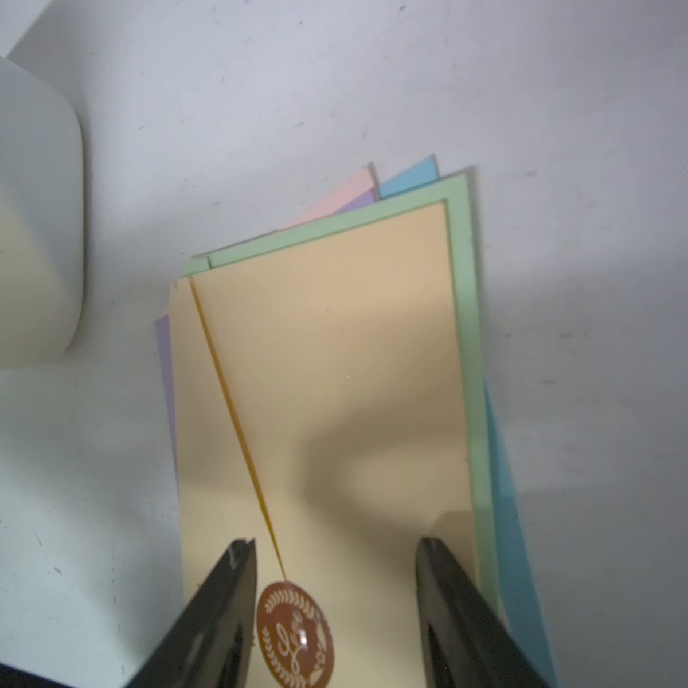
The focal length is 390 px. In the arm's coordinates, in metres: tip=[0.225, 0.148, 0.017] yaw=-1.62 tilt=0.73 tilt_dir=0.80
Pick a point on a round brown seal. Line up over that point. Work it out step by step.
Round brown seal: at (294, 632)
Spot straight below the gripper: (362, 535)
Gap right in the image ≈ -0.025 m
Gap up in the image ≈ -0.036 m
Image right, in the arm's axes = (cos(yaw), sin(yaw)) = (cos(-1.62), sin(-1.62)) = (-0.049, -0.999)
Image up, in the arm's axes = (-sin(yaw), cos(yaw)) = (0.999, -0.049)
Move = gap right * image right + gap up * image up = -0.025 * (-0.049, -0.999) + (-0.036) * (0.999, -0.049) = (-0.035, 0.027) m
Goal = tip + move = (0.225, 0.148) + (-0.035, 0.027) = (0.190, 0.175) m
Length of the move = sqrt((-0.035)^2 + 0.027^2) = 0.044 m
Lined up to begin with (within 0.02 m)? 0.044 >= 0.02, so no
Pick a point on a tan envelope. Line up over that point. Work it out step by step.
Tan envelope: at (341, 358)
Spot straight below the gripper: (362, 535)
Gap right in the image ≈ -0.007 m
Gap up in the image ≈ 0.047 m
Image right, in the arm's axes = (cos(yaw), sin(yaw)) = (cos(-1.62), sin(-1.62)) = (-0.049, -0.999)
Image up, in the arm's axes = (-sin(yaw), cos(yaw)) = (0.999, -0.049)
Move = gap right * image right + gap up * image up = -0.007 * (-0.049, -0.999) + 0.047 * (0.999, -0.049) = (0.047, 0.005) m
Goal = tip + move = (0.225, 0.148) + (0.047, 0.005) = (0.272, 0.153) m
Length of the move = sqrt(0.047^2 + 0.005^2) = 0.047 m
Lined up to begin with (within 0.02 m)? 0.047 >= 0.02, so no
